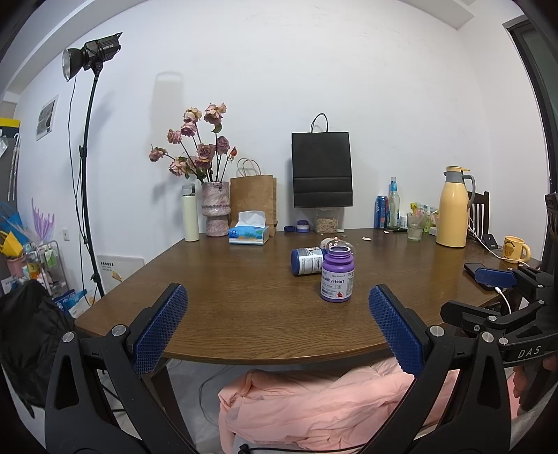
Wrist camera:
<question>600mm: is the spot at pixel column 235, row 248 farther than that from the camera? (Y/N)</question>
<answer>Y</answer>
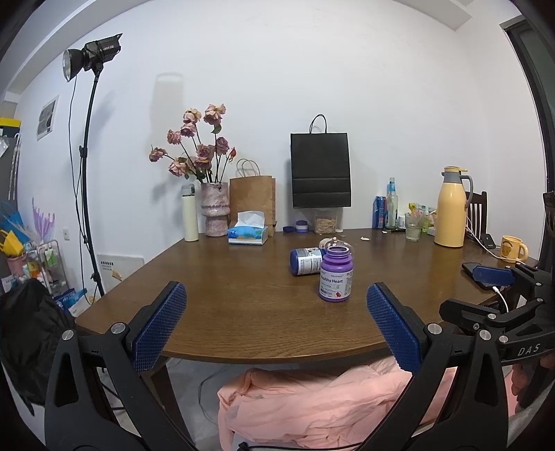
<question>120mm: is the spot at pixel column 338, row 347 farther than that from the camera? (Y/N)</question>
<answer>Y</answer>
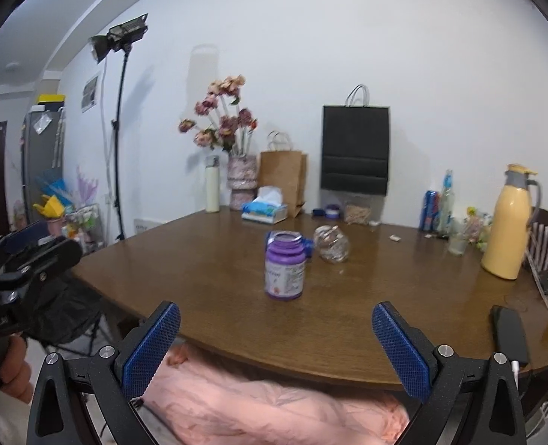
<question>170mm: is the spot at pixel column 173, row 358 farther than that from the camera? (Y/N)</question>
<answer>Y</answer>
